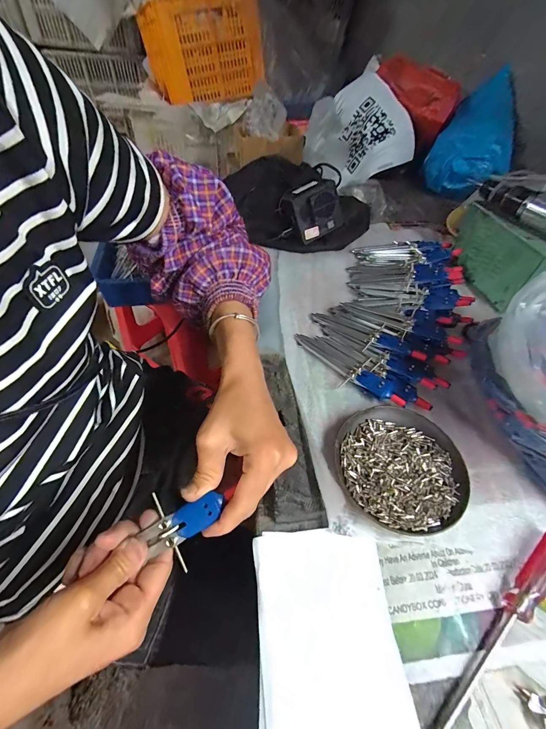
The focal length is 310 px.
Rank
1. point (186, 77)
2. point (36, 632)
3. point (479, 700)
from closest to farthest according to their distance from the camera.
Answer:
point (36, 632) → point (479, 700) → point (186, 77)

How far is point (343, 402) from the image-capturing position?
0.346 m

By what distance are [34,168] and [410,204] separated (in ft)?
2.378

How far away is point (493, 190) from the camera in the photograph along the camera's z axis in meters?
0.470

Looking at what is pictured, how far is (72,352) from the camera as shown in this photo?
0.236 metres

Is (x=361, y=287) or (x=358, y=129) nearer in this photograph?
(x=361, y=287)

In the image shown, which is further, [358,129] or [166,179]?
[358,129]

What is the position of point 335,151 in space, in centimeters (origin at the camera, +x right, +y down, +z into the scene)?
(14.5, -49.1, 72.2)

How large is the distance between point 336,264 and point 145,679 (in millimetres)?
921

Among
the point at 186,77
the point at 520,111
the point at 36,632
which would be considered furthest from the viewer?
the point at 186,77

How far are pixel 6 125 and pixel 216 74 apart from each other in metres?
1.189

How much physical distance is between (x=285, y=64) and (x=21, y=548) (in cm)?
145.8

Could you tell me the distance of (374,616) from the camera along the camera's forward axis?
23.0 cm

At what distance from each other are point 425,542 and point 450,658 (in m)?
0.071

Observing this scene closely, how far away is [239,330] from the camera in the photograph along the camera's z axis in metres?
0.288

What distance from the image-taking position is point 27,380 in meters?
0.210

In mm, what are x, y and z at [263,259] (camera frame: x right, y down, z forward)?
(-11, -111, 332)

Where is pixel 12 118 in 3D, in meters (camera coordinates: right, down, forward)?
(-0.133, -0.126, 0.160)

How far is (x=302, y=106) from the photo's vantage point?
1.070 meters

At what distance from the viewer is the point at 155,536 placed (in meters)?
0.234

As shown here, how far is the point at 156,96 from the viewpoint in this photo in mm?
1109

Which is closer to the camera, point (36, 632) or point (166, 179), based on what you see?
point (36, 632)

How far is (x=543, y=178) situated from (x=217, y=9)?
99.3 cm
